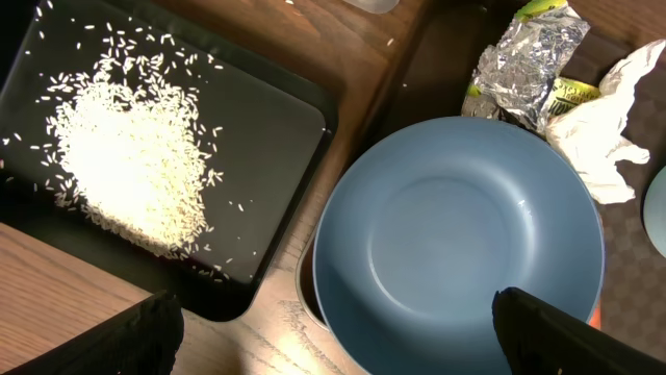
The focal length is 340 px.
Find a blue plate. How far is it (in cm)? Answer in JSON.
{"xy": [457, 240], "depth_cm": 27.8}
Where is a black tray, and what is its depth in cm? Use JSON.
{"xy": [281, 135], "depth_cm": 27.4}
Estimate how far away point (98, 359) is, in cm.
6.4
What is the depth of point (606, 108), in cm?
24.5
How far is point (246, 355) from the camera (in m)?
0.29
